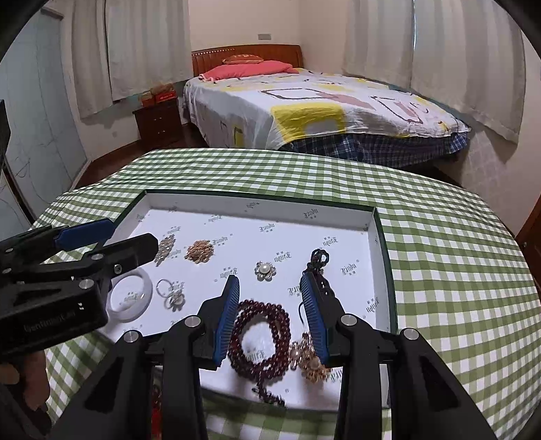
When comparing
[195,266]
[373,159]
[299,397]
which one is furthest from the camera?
[373,159]

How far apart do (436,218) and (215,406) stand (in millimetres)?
374

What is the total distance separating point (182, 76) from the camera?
174.0cm

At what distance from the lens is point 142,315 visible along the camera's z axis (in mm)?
174

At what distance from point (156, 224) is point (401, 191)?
0.42m

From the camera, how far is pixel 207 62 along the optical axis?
1802 mm

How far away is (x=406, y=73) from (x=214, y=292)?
1.88 meters

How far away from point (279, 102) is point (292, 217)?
0.40 meters

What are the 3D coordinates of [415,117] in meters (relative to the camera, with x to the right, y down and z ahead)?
(0.658, -0.474, 0.723)

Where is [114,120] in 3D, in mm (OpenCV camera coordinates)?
(-1746, -1132, 1715)

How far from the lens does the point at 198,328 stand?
2.80 inches

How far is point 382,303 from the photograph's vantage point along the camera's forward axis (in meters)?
0.16

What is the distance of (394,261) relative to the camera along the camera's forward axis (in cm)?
21.6

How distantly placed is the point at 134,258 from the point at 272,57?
110.80 inches

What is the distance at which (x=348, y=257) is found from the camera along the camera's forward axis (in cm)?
22.1

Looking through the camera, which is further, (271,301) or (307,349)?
(271,301)

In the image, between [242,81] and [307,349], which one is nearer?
[307,349]

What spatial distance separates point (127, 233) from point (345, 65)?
2247 millimetres

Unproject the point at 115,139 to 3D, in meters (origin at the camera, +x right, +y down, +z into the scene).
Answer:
(-1.789, -0.950, 1.855)

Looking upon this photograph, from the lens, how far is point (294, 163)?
1.384ft

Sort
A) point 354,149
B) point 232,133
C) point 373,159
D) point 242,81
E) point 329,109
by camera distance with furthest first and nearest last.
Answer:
1. point 242,81
2. point 232,133
3. point 373,159
4. point 354,149
5. point 329,109

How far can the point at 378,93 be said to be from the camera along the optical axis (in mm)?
882

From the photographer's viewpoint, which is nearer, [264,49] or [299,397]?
[299,397]
